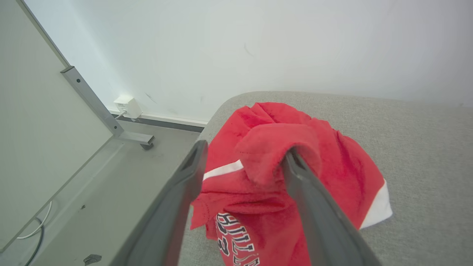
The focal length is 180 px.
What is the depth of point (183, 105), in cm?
69.6
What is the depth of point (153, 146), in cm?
82.1
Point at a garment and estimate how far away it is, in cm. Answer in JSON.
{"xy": [245, 208], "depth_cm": 13.3}
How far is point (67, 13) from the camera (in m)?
0.553
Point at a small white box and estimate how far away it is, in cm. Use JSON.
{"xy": [125, 102], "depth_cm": 76.5}
